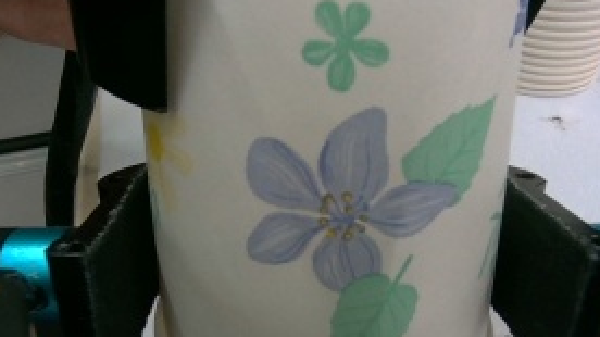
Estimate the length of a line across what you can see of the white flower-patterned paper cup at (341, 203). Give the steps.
True span: about 6.2 cm
Endpoints: (150, 184), (499, 219)
Apparent span = sqrt((499 - 150)^2 + (219 - 184)^2) = 351 px
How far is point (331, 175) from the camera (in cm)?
6.8
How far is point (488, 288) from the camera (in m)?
0.09
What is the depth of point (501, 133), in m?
0.07
